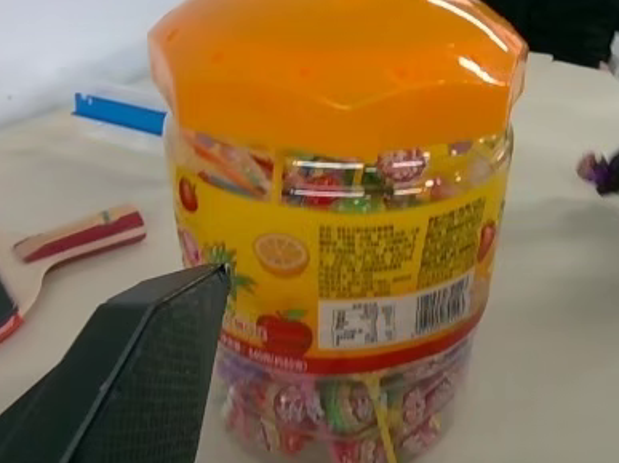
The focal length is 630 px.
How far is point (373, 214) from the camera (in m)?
0.190
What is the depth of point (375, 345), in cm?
22.1
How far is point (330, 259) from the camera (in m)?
0.197
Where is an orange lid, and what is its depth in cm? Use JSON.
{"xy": [347, 58], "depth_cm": 18.1}
